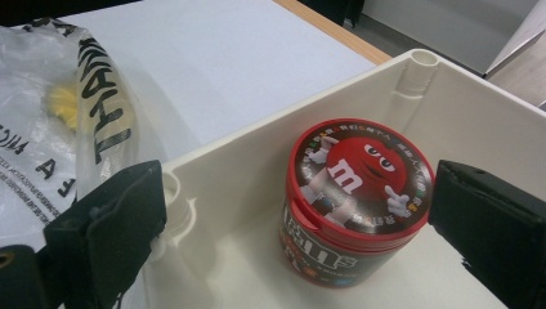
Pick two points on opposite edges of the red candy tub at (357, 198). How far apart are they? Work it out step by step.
True span ~ 8.7 cm
Edges: (347, 287), (366, 122)
Span in the image = sqrt((366 - 347)**2 + (287 - 122)**2) = 166 px
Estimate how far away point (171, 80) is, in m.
0.273
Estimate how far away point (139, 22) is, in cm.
33.8
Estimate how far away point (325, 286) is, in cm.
15.6
